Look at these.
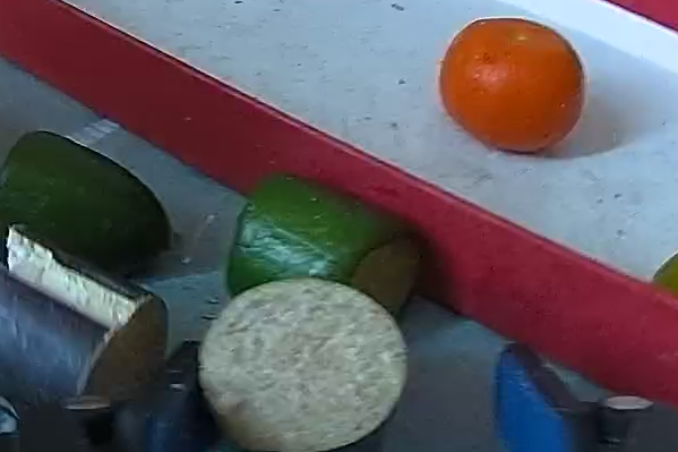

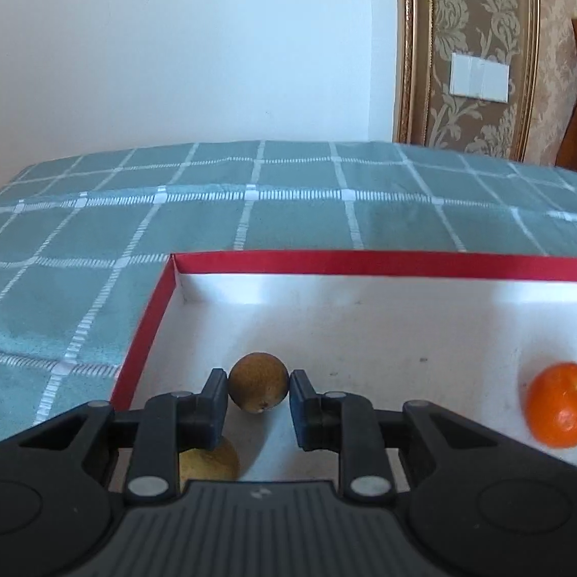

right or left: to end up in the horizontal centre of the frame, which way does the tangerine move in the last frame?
Left.

